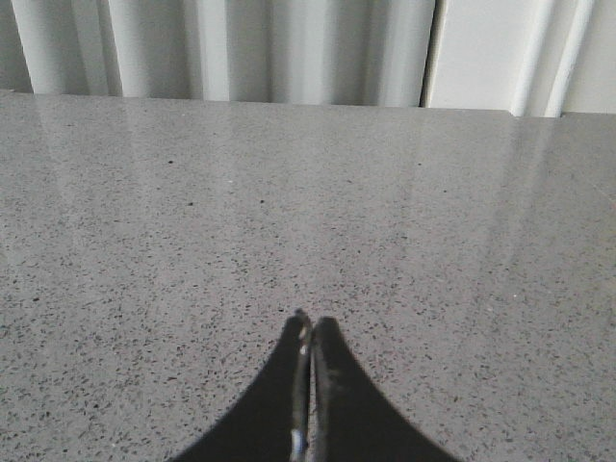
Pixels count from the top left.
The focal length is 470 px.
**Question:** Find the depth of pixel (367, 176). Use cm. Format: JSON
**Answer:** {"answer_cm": 46.4}

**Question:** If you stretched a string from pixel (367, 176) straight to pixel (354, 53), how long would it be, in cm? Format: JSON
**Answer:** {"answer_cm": 25.6}

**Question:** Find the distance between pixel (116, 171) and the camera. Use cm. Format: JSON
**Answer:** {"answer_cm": 45.2}

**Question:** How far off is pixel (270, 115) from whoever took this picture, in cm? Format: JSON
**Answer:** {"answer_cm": 61.4}

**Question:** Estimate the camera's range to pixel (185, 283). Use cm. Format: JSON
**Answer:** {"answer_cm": 31.0}

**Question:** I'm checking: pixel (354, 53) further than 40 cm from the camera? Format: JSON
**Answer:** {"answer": true}

